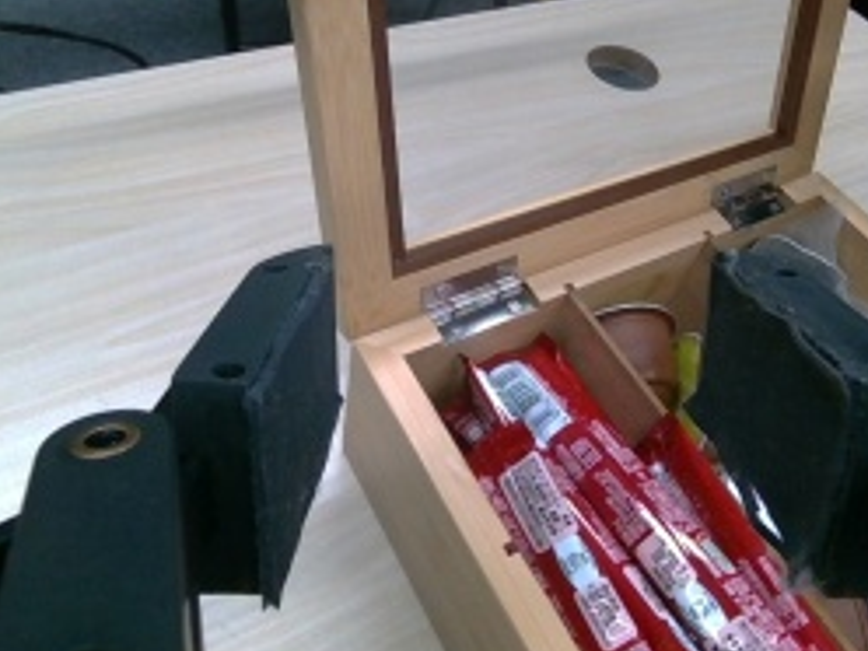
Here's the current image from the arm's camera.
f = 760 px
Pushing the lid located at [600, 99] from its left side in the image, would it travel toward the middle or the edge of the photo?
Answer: the edge
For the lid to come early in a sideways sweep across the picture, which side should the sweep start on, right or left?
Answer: right
